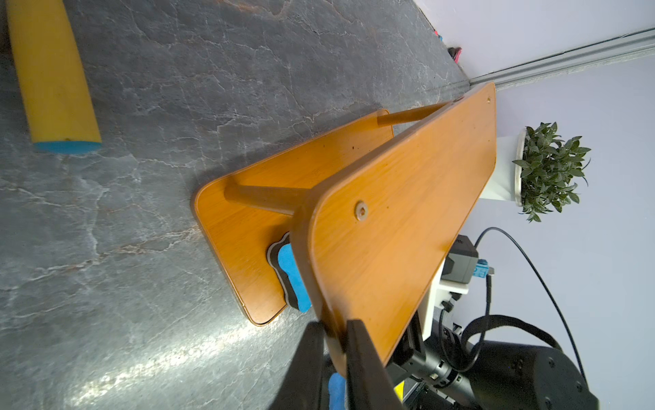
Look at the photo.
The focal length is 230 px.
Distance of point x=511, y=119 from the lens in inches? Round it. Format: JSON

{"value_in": 26}

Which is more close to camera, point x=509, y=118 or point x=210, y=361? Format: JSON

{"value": "point x=210, y=361"}

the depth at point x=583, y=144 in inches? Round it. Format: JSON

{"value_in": 22}

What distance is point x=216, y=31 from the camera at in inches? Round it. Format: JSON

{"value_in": 7}

